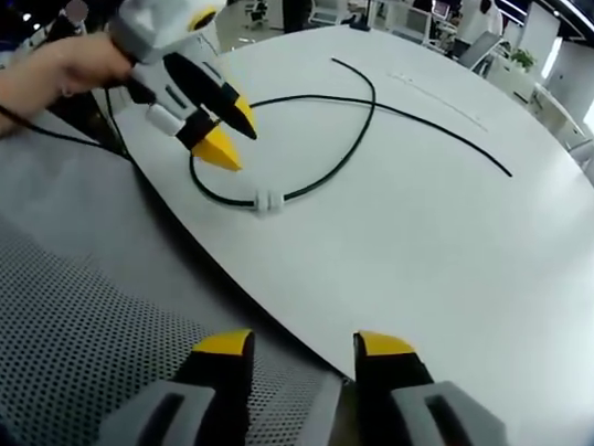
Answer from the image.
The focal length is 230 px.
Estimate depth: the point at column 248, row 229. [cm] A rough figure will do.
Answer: 25 centimeters
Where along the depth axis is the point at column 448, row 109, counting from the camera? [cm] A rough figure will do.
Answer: 40 centimeters
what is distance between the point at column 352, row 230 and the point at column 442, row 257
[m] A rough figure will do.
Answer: 0.11 meters
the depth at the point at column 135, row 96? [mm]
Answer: 138 millimeters
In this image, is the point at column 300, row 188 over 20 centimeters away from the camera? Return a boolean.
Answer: true
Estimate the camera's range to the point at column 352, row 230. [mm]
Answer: 245 millimeters
